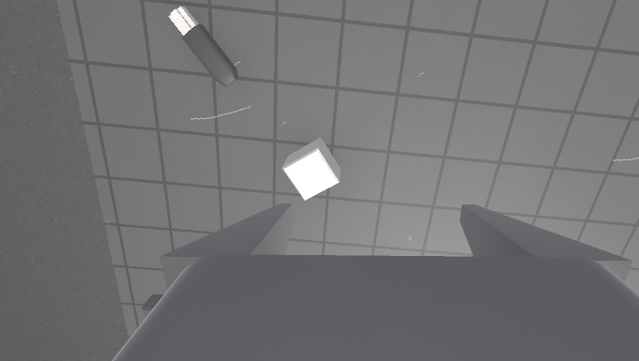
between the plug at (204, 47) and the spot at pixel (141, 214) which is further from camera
The spot at pixel (141, 214)
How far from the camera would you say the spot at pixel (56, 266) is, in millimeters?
1413 millimeters
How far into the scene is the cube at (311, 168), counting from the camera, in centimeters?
23.7 centimeters
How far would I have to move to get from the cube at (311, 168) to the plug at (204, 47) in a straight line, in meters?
0.112 meters
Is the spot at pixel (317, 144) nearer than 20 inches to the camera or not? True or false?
True
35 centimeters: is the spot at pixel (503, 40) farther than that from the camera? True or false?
False
